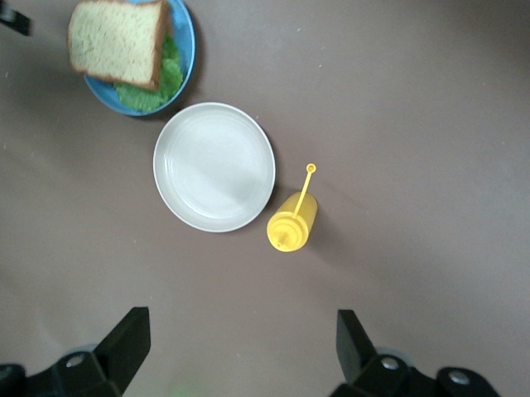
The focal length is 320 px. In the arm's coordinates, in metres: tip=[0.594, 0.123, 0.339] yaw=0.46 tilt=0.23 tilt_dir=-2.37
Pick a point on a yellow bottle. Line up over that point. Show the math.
Yellow bottle: pixel (290, 225)
Spot straight below the gripper: (294, 221)
Gap right in the image: about -0.004 m
Gap up in the image: about -0.004 m
Image right, in the arm's axes = (cos(yaw), sin(yaw)) = (cos(0.46), sin(0.46)) = (0.896, 0.444)
Image up, in the arm's axes = (-sin(yaw), cos(yaw)) = (-0.444, 0.896)
Move = gap right * image right + gap up * image up = -0.004 * (0.896, 0.444) + (-0.004) * (-0.444, 0.896) = (-0.002, -0.005) m
Goal = tip + move = (0.594, 0.123) + (-0.002, -0.005) = (0.592, 0.118) m
Distance to move = sqrt((-0.002)^2 + (-0.005)^2) = 0.005 m
Lined up to begin with (within 0.02 m)? 0.005 < 0.02, so yes
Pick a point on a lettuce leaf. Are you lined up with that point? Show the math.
Lettuce leaf: pixel (137, 98)
Spot straight below the gripper: (294, 221)
Gap right in the image: about -0.259 m
Gap up in the image: about 0.153 m
Image right, in the arm's axes = (cos(yaw), sin(yaw)) = (cos(0.46), sin(0.46)) = (0.896, 0.444)
Image up, in the arm's axes = (-sin(yaw), cos(yaw)) = (-0.444, 0.896)
Move = gap right * image right + gap up * image up = -0.259 * (0.896, 0.444) + 0.153 * (-0.444, 0.896) = (-0.300, 0.022) m
Goal = tip + move = (0.594, 0.123) + (-0.300, 0.022) = (0.294, 0.145) m
Distance to move = sqrt((-0.300)^2 + 0.022^2) = 0.301 m
Lined up (within 0.02 m)? 0.301 >= 0.02, so no
